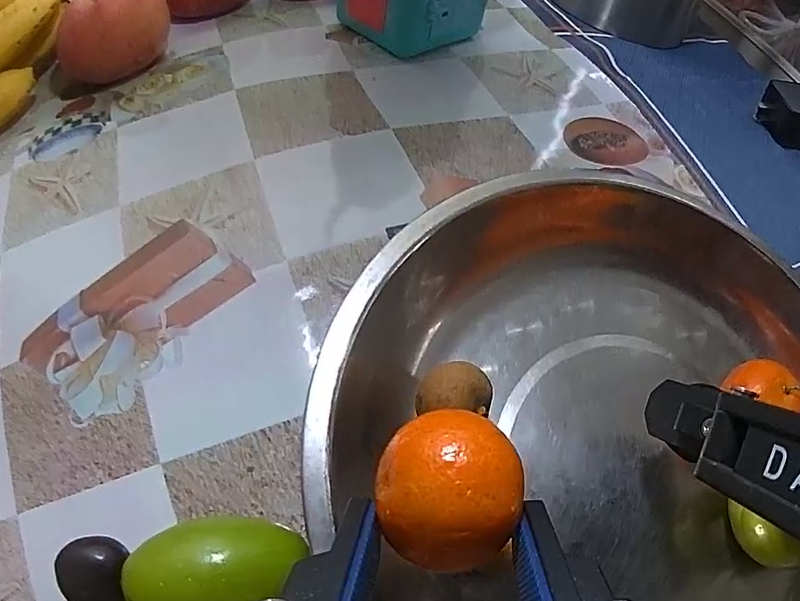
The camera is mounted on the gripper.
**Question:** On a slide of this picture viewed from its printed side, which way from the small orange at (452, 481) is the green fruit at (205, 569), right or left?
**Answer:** Left.

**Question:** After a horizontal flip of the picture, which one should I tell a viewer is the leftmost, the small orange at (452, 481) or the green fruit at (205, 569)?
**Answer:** The small orange.

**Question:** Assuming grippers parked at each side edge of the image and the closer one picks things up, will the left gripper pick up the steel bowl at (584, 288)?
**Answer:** No.

